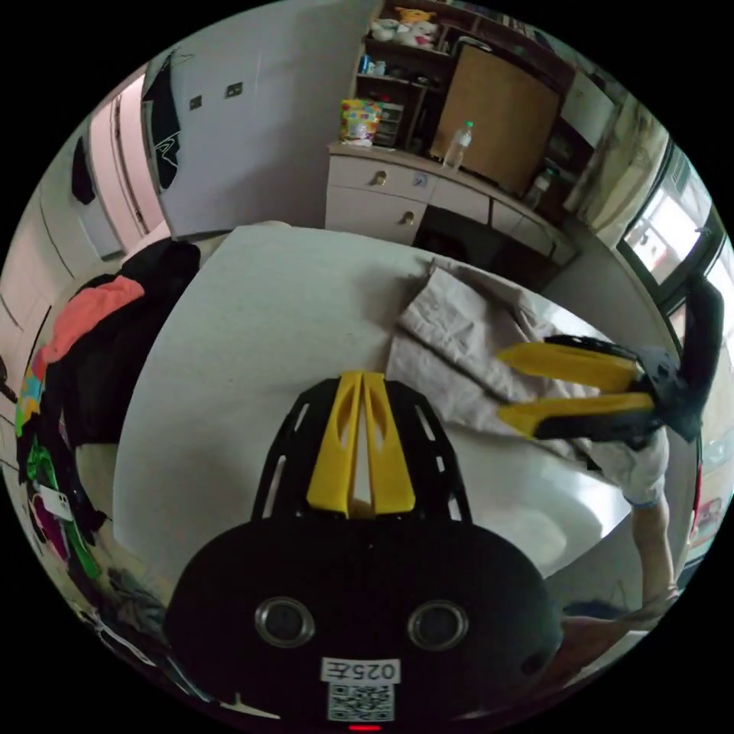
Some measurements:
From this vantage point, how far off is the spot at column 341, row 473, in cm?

7

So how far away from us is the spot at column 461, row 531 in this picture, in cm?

5

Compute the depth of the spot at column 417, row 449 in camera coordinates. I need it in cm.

8

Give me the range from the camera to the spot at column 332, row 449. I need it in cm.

8

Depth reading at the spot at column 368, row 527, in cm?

5

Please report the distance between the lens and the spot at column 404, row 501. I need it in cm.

6

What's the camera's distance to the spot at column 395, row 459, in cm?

7

